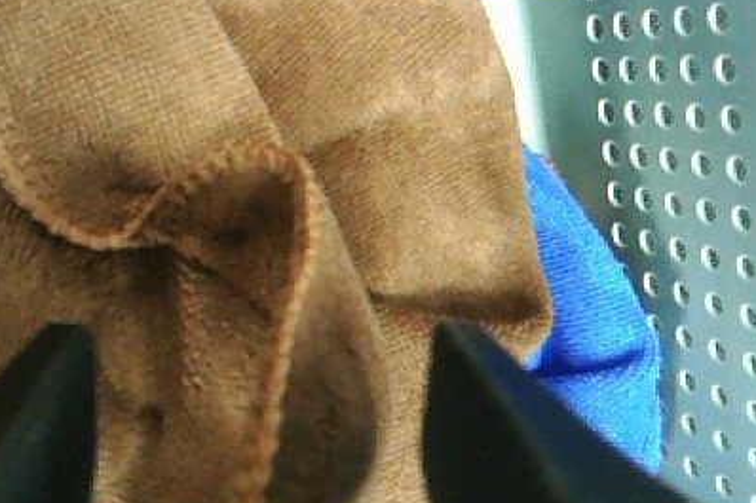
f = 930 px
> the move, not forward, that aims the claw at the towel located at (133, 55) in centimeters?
left 1.8 centimeters, up 3.5 centimeters
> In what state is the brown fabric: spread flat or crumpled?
Crumpled, with visible folds
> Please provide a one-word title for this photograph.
Laundry
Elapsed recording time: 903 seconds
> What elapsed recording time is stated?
903 seconds
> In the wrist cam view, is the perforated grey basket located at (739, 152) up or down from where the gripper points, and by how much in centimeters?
up 0.5 centimeters
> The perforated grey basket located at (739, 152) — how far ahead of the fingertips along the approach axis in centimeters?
7.1 centimeters
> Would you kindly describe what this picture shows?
Two dark gripper fingers are positioned before a rumpled brown cloth, with a bright blue cloth partly visible behind it beside a grey-green surface perforated with rows of holes.
